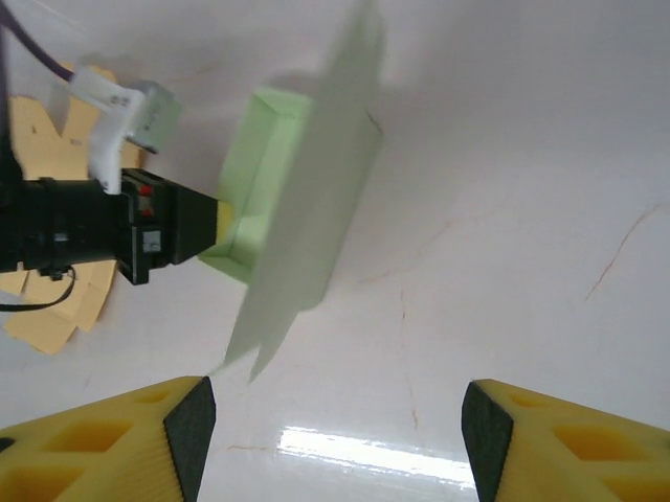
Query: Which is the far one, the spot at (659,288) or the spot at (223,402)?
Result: The spot at (223,402).
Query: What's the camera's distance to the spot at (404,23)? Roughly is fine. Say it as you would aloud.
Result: Thirty-three centimetres.
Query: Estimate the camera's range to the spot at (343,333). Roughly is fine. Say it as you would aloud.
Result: Thirty-three centimetres.
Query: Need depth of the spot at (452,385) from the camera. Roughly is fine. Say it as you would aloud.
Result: Thirty centimetres.
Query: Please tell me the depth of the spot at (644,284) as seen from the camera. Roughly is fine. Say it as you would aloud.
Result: Twenty-six centimetres.
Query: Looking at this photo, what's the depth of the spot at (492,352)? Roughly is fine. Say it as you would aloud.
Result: Twenty-nine centimetres.
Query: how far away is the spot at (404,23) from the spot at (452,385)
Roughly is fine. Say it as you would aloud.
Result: Twenty-eight centimetres.
